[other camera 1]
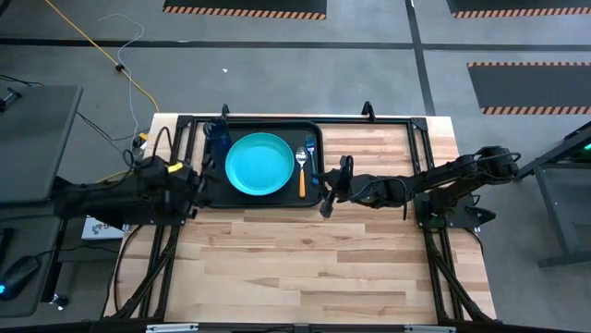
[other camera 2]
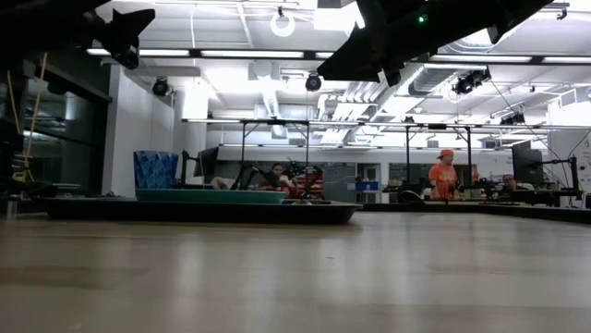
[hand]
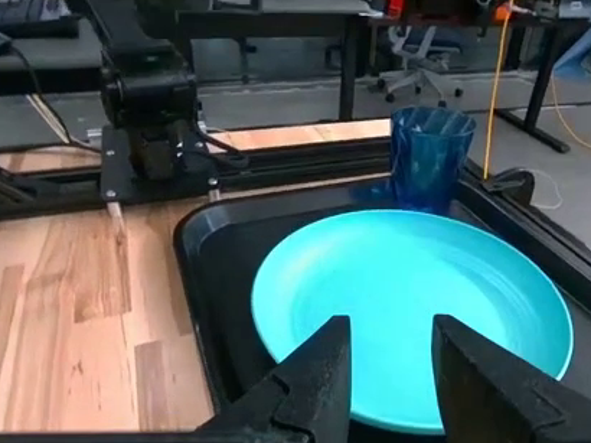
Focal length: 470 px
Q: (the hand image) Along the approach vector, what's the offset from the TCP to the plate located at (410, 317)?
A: Approx. 10.3 in.
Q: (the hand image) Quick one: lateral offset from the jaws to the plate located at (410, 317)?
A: Right 1.5 in.
